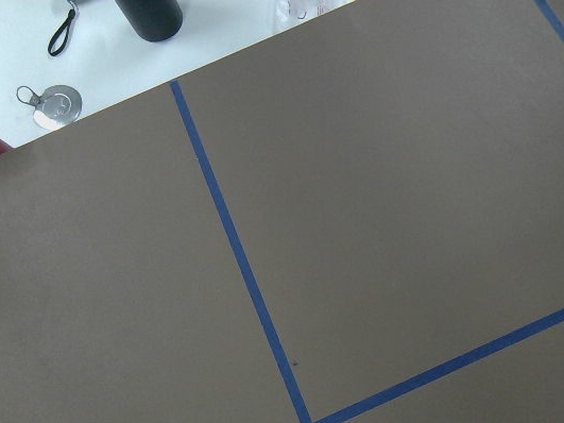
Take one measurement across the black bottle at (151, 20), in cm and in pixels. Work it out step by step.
True span ≈ 7.1 cm
Endpoints: (129, 20), (182, 20)
Apparent span = 182 - 129 = 53 px
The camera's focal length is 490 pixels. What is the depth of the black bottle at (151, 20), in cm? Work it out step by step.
Distance = focal length · true span / apparent span = 490 · 7.1 / 53 = 65.6 cm
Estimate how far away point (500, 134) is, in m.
0.498
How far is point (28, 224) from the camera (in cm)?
52.1
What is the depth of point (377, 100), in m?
0.521
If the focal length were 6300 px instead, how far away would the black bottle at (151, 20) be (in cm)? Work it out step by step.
Distance = focal length · true span / apparent span = 6300 · 7.1 / 53 = 844.0 cm
